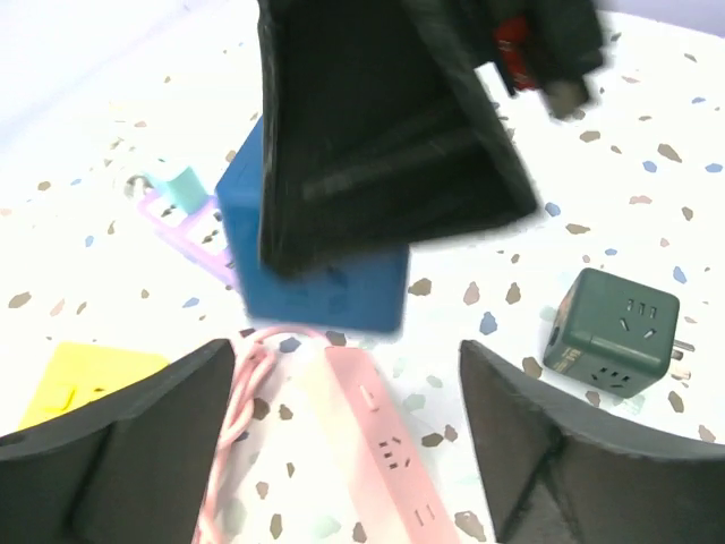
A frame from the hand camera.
Query: How much farther from the viewer is the point at column 466, row 508 than the point at column 158, row 527 in centimeters? Just the number.
Result: 16.9
Query: How far does the camera sit from the point at column 324, row 388 in centimeters? Just the number.
Result: 26.5
Query: What's the range from the camera to the point at column 103, row 62 in centimeters? Just the number.
Result: 50.5
Query: Please tell me the depth of the point at column 416, row 376 as seen from the camera. (in centimeters) Just the number.
Result: 30.6
Query: Report the depth value at the point at column 164, row 406. (in centimeters) Just the number.
Result: 9.6
Query: The point at column 400, row 88 is how far from the camera in centimeters? Just the number.
Result: 8.7
Query: Between the point at column 324, row 388 and the point at column 158, row 527, what's the distance in centimeters? Just the number.
Result: 17.3
